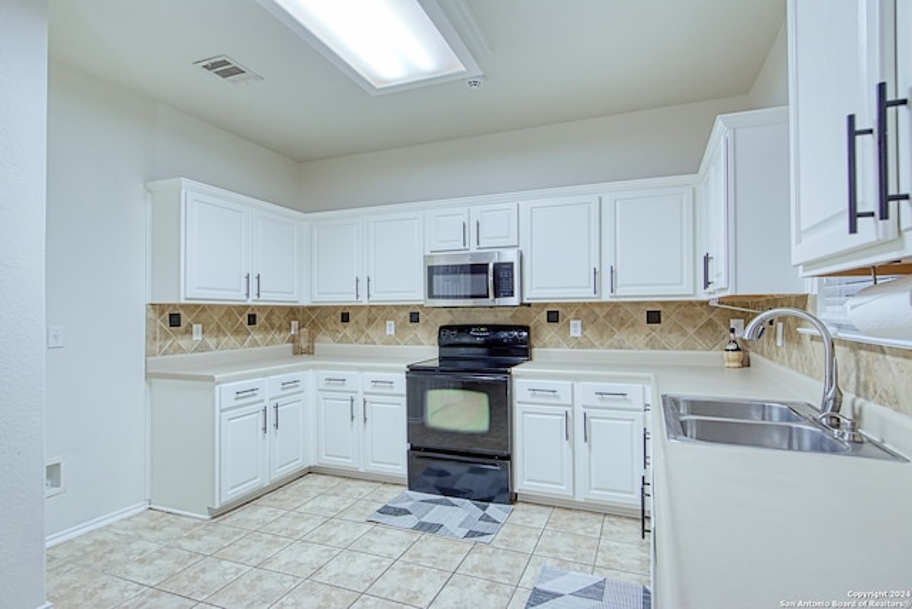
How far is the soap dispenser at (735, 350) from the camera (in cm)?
300.8
